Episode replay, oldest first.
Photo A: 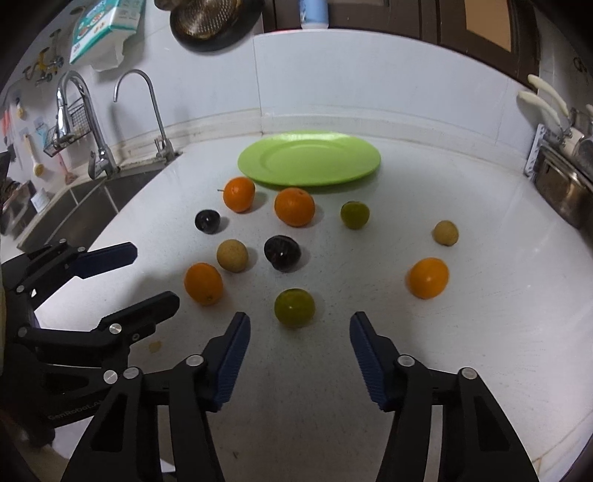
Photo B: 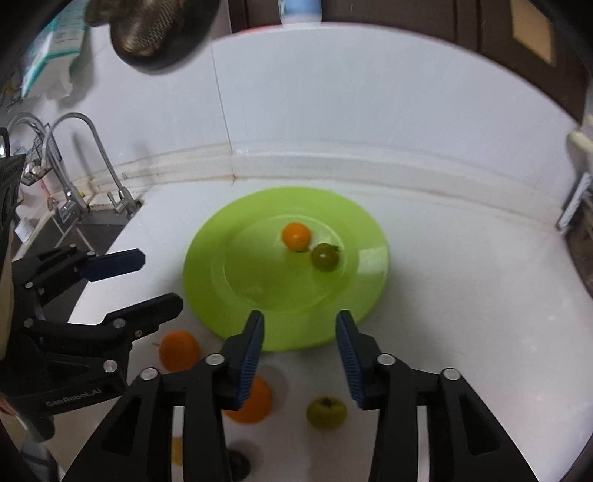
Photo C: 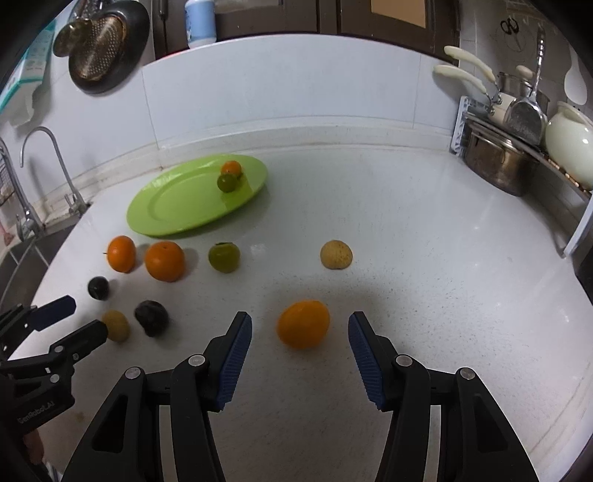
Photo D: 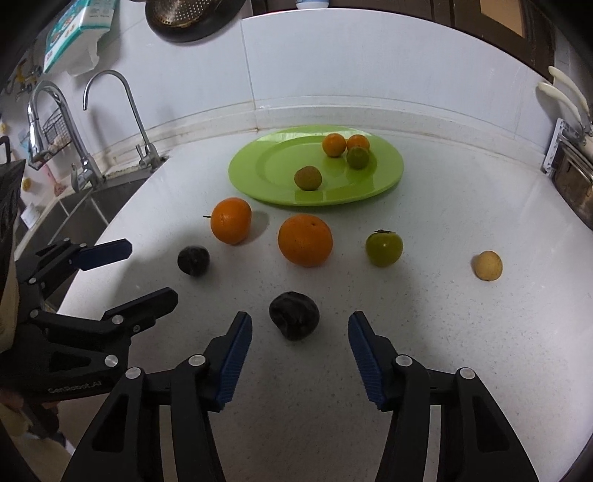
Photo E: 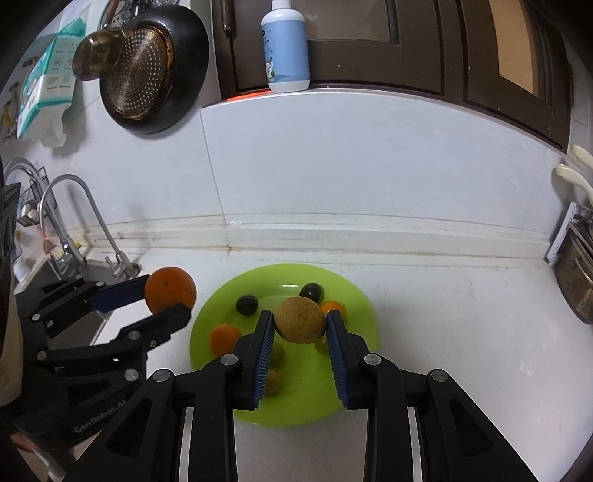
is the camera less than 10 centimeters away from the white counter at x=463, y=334 no
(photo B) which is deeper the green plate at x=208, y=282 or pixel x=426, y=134 pixel x=426, y=134
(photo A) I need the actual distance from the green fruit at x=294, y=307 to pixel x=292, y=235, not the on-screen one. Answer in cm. 9.6
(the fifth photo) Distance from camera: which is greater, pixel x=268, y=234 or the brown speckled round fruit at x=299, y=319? pixel x=268, y=234
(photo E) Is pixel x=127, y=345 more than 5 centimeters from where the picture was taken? yes
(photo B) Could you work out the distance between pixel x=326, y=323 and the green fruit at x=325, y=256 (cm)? 6.5
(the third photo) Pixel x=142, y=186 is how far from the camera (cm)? 36.2
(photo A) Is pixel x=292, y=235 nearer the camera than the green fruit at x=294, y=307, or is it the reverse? green fruit at x=294, y=307
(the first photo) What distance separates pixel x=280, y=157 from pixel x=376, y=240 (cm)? 22.4
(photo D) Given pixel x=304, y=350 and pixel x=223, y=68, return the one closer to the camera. pixel x=304, y=350
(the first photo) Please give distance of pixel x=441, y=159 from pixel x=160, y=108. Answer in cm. 69.2
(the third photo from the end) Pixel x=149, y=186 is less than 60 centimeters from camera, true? yes
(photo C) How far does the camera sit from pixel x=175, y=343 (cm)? 15.1
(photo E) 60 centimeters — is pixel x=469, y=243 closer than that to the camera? yes
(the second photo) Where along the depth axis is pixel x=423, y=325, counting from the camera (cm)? 18.7
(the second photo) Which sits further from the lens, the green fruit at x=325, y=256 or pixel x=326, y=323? green fruit at x=325, y=256
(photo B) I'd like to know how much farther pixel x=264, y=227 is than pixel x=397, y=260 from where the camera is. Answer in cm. 3.9
